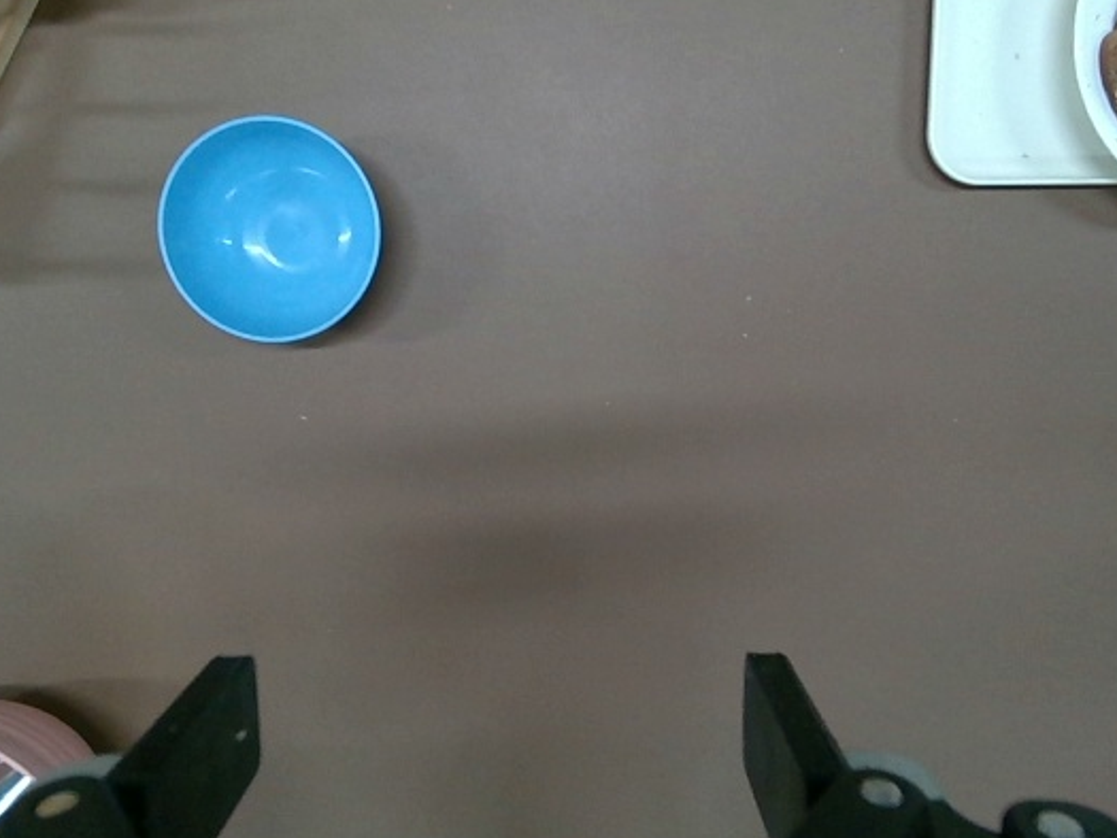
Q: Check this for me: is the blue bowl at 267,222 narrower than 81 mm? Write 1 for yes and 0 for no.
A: 0
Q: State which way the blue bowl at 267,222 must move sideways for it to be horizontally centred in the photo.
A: Right.
